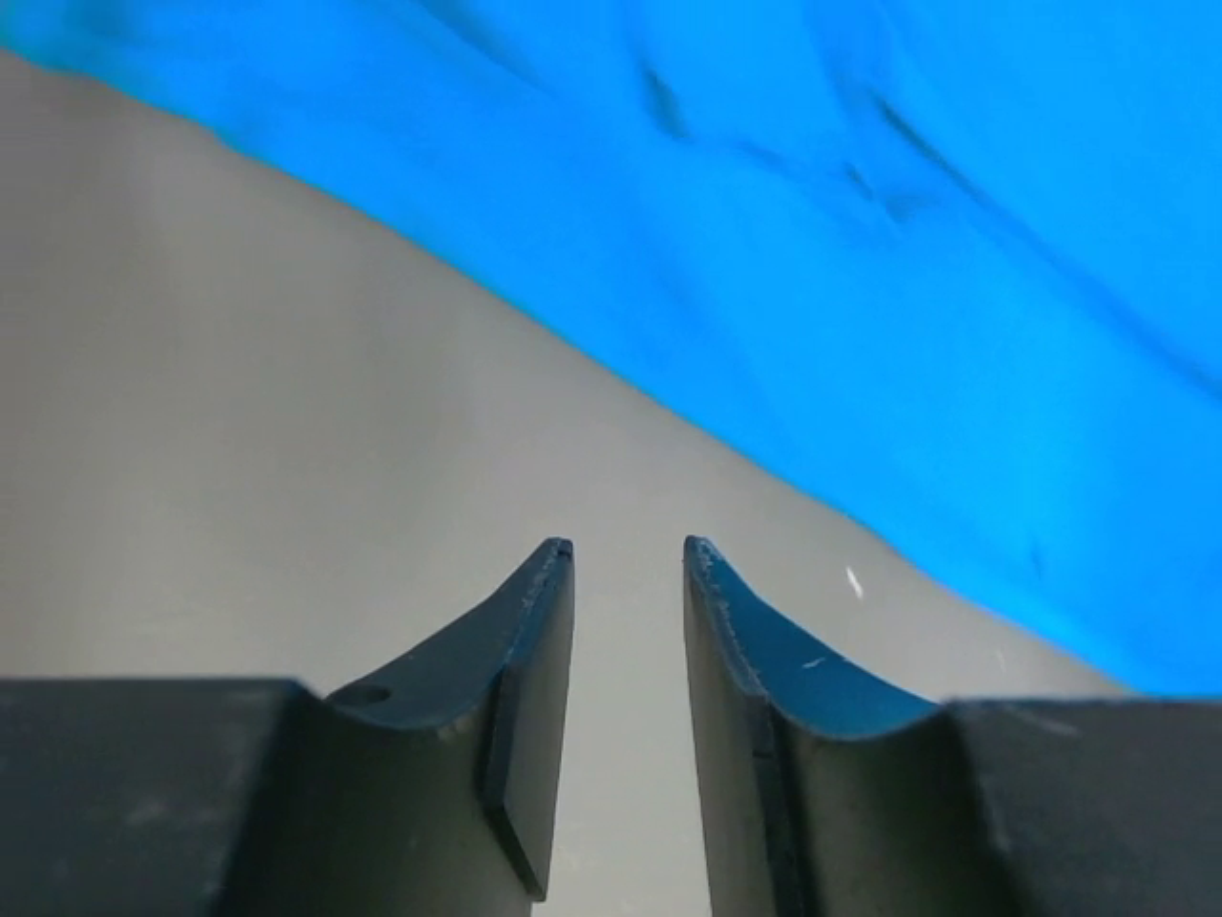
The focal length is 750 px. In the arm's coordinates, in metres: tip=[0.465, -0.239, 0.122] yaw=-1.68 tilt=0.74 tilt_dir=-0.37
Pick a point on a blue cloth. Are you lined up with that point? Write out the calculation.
Blue cloth: pixel (802, 249)
Going straight down, the gripper lands at: (559, 471)
Offset right in the picture ≈ 0.077 m
Offset up in the picture ≈ 0.070 m
Picture right, in the arm's axes = (cos(yaw), sin(yaw)) = (cos(-1.68), sin(-1.68)) = (-0.109, -0.994)
Picture up, in the arm's axes = (-sin(yaw), cos(yaw)) = (0.994, -0.109)
Move = offset right · picture right + offset up · picture up = 0.077 · (-0.109, -0.994) + 0.070 · (0.994, -0.109) = (0.061, -0.084) m
Goal = tip + move = (0.465, -0.239) + (0.061, -0.084) = (0.526, -0.323) m
Length of the move = √(0.061² + (-0.084)²) = 0.104 m
Lined up (within 0.02 m)? 0.104 ≥ 0.02, so no
